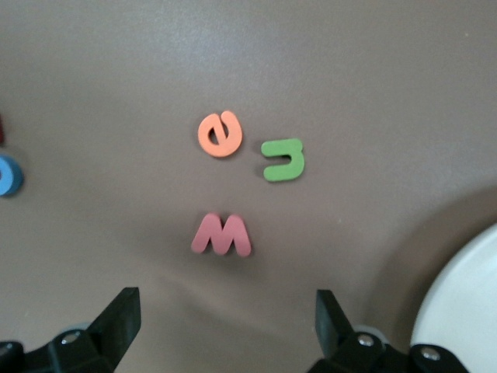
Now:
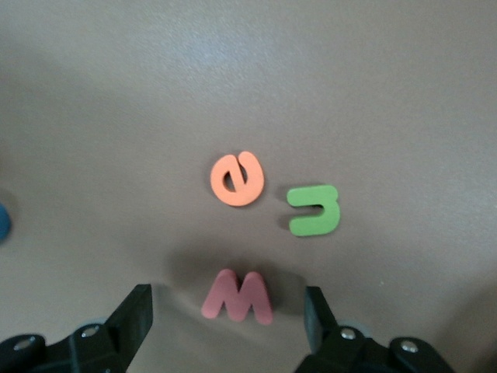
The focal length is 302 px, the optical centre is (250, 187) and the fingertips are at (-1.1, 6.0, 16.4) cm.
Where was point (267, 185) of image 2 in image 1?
[245, 139]
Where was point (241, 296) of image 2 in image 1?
[224, 234]
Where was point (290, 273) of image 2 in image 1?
[265, 214]
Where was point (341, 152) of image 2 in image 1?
[306, 112]
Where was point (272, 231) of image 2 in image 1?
[249, 178]
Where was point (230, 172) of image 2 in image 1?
[214, 128]
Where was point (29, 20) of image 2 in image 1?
out of view
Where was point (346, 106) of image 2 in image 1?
[309, 74]
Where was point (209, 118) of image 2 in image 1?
[196, 84]
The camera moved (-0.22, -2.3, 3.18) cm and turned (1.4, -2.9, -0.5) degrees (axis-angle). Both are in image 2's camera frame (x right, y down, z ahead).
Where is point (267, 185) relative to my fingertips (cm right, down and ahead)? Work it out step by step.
In image 1: (245, 139)
Lens distortion: small
Without the rotation = (245, 139) rotated by (-1.4, 2.9, 0.5) degrees = (261, 147)
Parallax in y = 147 − 185 = -38 px
Pixels from centre = 147 − 187 = -40 px
Depth = (focal length × move down − pixels from centre × move ahead) / parallax = (302 × (-2.3) − (-40) × 3.18) / (-38) = (-694.6 − (-127.2)) / (-38) = -567.4 / (-38) = 14.9 cm
Right of the camera = (x − centre x) × depth / focal length = (267 − 250) × 14.9 / 302 = 0.8 cm
Down from the camera = (y − centre y) × depth / focal length = (185 − 187) × 14.9 / 302 = -0.1 cm
Offset = (right, down, depth) − fingertips = (0.8, -0.1, 14.9) − (-1.1, 6.0, 16.4) = (1.9, -6.1, -1.5) cm
Between the fingers? no
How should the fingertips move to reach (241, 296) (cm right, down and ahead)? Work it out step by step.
In image 1: (224, 234)
Lens distortion: small
Without the rotation = (224, 234) rotated by (-1.4, 2.9, 0.5) degrees = (239, 241)
Parallax in y = 241 − 296 = -55 px
Pixels from centre = 241 − 187 = 54 px
Depth = (focal length × move down − pixels from centre × move ahead) / parallax = (302 × (-2.3) − 54 × 3.18) / (-55) = (-694.6 − 171.72) / (-55) = -866.32 / (-55) = 15.8 cm
Right of the camera = (x − centre x) × depth / focal length = (241 − 250) × 15.8 / 302 = -0.5 cm
Down from the camera = (y − centre y) × depth / focal length = (296 − 187) × 15.8 / 302 = 5.7 cm
Offset = (right, down, depth) − fingertips = (-0.5, 5.7, 15.8) − (-1.1, 6.0, 16.4) = (0.6, -0.3, -0.6) cm
Between the fingers? yes
